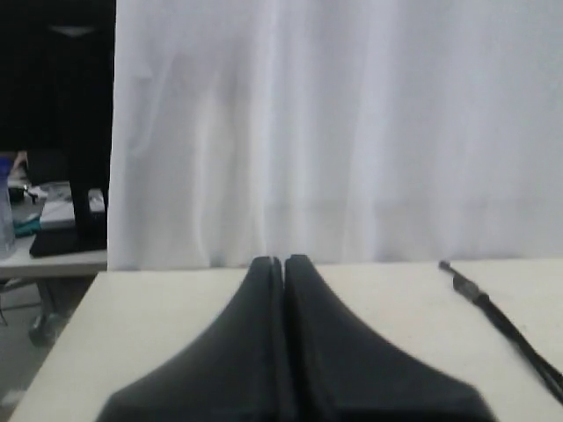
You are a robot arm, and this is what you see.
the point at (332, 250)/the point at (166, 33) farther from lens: The point at (332, 250)
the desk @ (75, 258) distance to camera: 30.5 inches
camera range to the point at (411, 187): 29.0 inches
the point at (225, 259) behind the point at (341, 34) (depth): 3.9 inches
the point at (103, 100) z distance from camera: 29.8 inches
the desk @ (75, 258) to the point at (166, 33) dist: 16.8 inches
